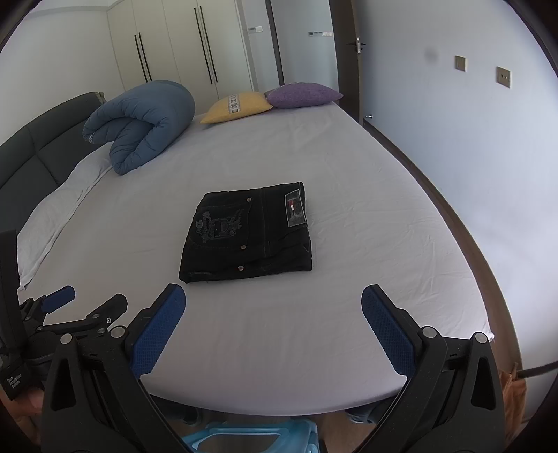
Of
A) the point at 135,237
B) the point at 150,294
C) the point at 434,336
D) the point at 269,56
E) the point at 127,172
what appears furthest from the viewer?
the point at 269,56

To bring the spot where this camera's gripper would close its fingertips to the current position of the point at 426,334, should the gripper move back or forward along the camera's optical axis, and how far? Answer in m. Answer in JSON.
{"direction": "back", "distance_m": 0.060}

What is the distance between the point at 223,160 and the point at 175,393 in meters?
0.604

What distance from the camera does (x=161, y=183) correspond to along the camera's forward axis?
1.990ft

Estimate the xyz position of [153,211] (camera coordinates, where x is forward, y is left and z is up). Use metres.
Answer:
(0.494, 0.320, 0.047)

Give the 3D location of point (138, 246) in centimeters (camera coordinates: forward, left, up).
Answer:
(40.3, 30.4, -3.6)

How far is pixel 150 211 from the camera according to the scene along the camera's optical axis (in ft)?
1.640

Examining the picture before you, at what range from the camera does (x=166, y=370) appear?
0.689 feet

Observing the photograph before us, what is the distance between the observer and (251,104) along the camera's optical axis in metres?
0.969

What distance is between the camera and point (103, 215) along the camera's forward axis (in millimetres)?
551

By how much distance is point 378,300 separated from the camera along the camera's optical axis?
0.098 metres

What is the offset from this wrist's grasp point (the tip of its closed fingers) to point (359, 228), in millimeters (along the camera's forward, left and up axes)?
(211, -133, 39)

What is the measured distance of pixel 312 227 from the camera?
35.9 centimetres

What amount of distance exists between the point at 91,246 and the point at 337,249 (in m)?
0.635

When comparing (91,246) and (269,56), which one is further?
(269,56)

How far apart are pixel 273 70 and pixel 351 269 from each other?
3501mm

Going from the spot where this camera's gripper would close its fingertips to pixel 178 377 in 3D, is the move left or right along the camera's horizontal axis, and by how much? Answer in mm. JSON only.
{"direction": "left", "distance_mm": 124}

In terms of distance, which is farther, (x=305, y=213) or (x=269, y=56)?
(x=269, y=56)

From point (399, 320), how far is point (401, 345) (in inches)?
0.50

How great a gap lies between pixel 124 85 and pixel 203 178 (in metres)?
3.037

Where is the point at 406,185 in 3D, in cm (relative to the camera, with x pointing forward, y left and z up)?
(39.8, -27.5, 9.5)

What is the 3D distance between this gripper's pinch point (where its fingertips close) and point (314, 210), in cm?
27.8

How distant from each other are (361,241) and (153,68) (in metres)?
3.206

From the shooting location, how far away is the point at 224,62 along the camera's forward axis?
205.6cm

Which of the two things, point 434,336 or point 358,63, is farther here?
point 358,63

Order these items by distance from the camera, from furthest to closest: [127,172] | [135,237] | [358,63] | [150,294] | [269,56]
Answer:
[269,56]
[358,63]
[127,172]
[135,237]
[150,294]

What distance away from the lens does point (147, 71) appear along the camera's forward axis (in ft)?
6.263
